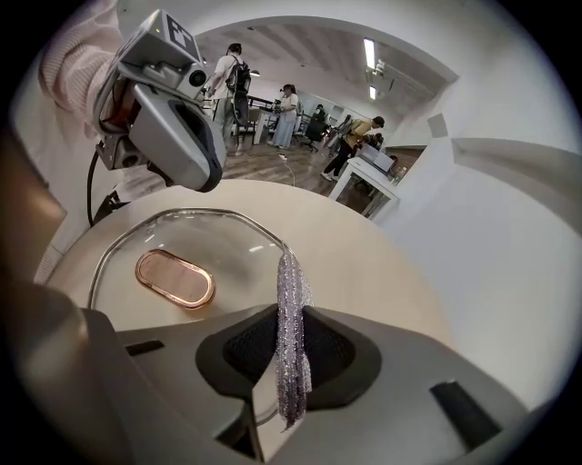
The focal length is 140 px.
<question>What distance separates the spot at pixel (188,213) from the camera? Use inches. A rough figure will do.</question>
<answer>8 inches</answer>
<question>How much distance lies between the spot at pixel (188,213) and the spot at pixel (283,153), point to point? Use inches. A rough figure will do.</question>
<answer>137 inches</answer>
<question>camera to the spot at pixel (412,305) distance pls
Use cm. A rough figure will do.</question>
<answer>27 centimeters</answer>
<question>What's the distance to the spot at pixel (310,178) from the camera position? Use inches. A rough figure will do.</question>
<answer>103 inches</answer>
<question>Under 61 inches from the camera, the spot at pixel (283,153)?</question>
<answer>no</answer>
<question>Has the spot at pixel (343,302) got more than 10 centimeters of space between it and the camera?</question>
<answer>yes</answer>
